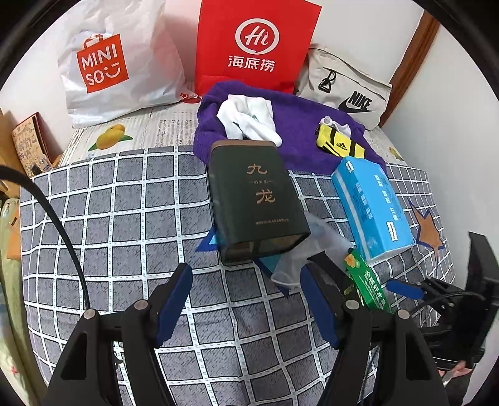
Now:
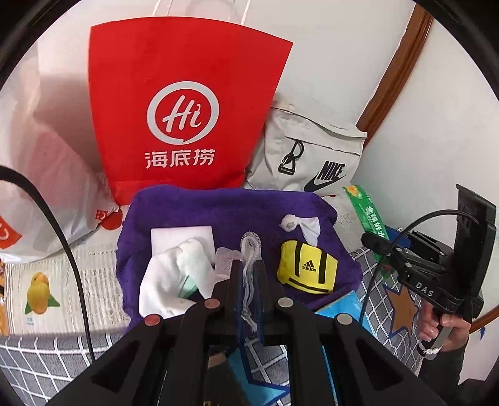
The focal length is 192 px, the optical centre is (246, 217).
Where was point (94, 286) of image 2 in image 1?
[171, 128]
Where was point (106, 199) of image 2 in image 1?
[189, 90]
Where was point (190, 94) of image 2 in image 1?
[262, 25]
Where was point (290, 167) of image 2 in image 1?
[327, 87]
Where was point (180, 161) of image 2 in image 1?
[251, 65]
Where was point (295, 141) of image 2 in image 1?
[330, 71]
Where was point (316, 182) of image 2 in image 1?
[347, 104]
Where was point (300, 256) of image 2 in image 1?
[334, 137]
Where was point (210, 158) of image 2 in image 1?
[272, 67]
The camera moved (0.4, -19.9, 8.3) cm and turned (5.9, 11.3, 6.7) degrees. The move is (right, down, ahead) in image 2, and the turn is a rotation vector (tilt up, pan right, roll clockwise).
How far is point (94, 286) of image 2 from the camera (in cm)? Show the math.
Same point in image 1: (171, 128)
Lens distortion: too large to triangulate
Depth by eye ~ 18.7 cm
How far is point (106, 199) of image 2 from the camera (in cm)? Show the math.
Same point in image 1: (189, 90)
Lens distortion: too large to triangulate
Depth by eye ~ 25.6 cm
